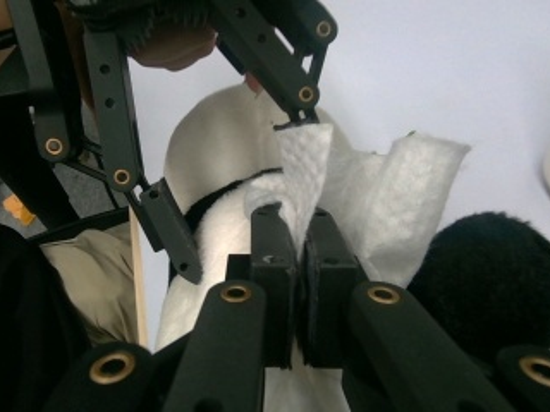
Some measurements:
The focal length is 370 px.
How far is the wipe at (x=317, y=172) from me, looking through this camera (centimetres)? Round it.
Answer: 9
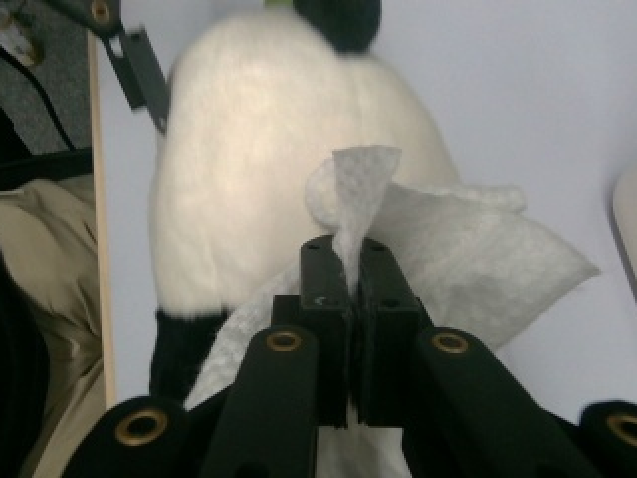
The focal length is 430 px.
How far is the white fur at (x=275, y=140) from me, looking through this camera (centimetres)? Round it.
Answer: 12
